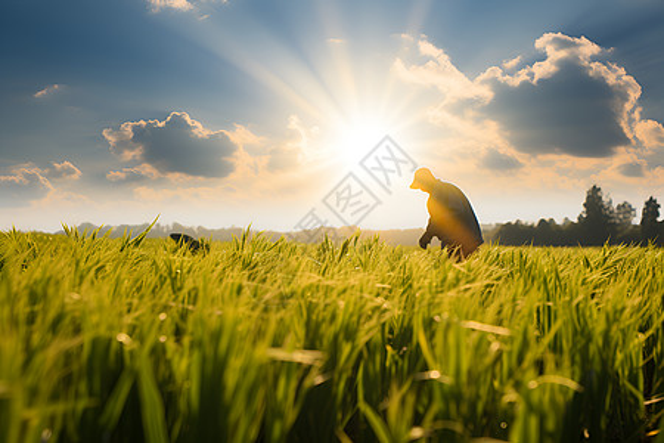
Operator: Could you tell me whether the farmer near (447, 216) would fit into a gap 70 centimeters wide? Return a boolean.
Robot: True
